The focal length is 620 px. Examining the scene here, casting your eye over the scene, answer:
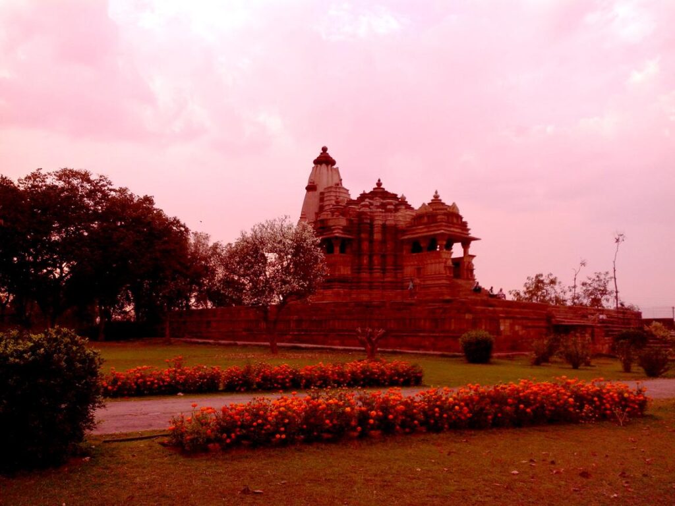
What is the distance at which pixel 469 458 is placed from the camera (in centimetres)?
700

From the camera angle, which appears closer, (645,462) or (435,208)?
(645,462)

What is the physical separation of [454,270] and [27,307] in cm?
3068

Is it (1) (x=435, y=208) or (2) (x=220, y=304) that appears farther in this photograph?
(2) (x=220, y=304)

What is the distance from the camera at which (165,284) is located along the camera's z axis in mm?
37938

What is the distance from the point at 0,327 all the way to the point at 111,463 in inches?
1229

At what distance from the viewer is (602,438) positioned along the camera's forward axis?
8.41 m

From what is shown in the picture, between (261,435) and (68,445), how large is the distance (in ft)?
6.78

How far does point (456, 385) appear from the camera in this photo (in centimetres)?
1430

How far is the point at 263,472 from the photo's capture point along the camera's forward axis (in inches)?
245

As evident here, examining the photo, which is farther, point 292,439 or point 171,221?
point 171,221

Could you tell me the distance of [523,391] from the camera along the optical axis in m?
9.39

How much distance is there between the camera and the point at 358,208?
3916 centimetres

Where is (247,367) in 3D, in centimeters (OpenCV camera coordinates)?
(-184, 235, 1270)

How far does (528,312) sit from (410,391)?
16162mm

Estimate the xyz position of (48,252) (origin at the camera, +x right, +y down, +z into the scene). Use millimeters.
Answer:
(-15204, -52, 32688)

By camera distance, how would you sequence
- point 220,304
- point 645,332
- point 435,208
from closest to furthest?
point 645,332
point 435,208
point 220,304

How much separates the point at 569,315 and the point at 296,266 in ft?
46.0

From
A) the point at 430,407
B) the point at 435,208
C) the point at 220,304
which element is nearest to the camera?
the point at 430,407

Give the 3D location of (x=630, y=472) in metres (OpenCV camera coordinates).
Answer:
(3.11, 2.32, 6.59)

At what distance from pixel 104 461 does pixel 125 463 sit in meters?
0.25

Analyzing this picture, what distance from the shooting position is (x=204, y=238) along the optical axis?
47.5 meters

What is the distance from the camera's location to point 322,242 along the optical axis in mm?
38094
